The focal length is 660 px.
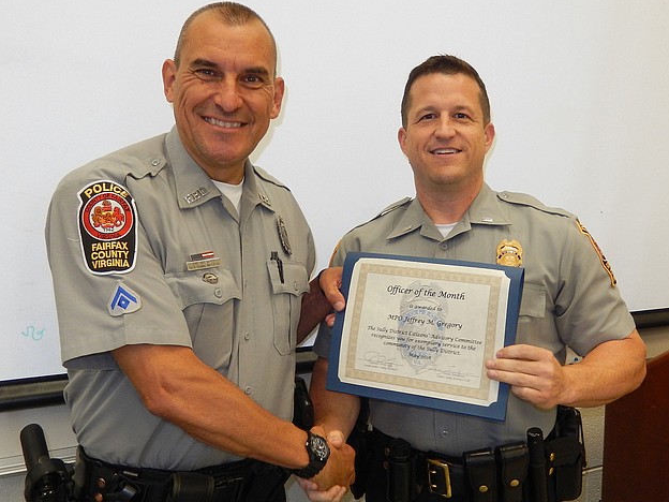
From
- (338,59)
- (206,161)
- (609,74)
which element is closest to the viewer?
(206,161)

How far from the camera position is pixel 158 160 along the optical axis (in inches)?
55.3

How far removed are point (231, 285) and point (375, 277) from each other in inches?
13.3

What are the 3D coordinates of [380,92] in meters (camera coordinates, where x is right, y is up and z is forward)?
(0.13, 0.46, 1.94)

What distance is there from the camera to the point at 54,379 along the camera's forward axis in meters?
1.63

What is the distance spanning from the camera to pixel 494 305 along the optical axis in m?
1.42

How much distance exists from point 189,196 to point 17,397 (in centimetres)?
67

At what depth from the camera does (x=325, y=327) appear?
1.69 m

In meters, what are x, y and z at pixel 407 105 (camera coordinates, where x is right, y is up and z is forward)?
(0.18, 0.36, 1.65)

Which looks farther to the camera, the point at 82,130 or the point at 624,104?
the point at 624,104

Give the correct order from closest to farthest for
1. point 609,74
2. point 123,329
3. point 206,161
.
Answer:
point 123,329 < point 206,161 < point 609,74

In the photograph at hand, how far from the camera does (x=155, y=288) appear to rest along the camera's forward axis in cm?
127

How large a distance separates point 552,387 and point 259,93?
2.85 ft

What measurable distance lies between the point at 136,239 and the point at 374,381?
60 centimetres

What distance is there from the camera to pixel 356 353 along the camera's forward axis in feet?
4.94

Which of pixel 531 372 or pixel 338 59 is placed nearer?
pixel 531 372

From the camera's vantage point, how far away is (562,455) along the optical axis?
5.17 feet

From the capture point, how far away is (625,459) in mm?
2100

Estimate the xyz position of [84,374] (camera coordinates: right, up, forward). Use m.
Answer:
(-0.52, -0.26, 1.38)

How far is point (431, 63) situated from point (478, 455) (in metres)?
0.93

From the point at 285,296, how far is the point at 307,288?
9 cm

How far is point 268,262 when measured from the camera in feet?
4.94

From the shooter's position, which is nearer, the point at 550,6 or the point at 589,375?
the point at 589,375
